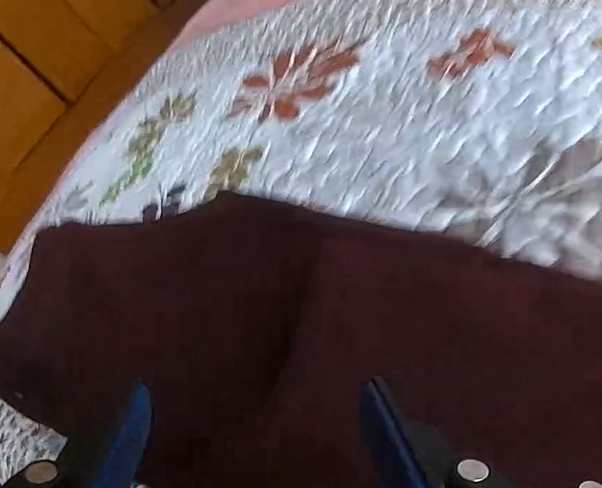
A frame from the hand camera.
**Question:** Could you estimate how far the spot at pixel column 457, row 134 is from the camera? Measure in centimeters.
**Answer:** 28.6 cm

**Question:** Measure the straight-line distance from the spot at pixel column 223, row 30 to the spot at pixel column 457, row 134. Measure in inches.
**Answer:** 22.6 in

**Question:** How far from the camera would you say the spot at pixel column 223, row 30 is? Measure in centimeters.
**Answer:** 70.5 cm

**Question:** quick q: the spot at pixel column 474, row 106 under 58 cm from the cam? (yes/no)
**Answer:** yes

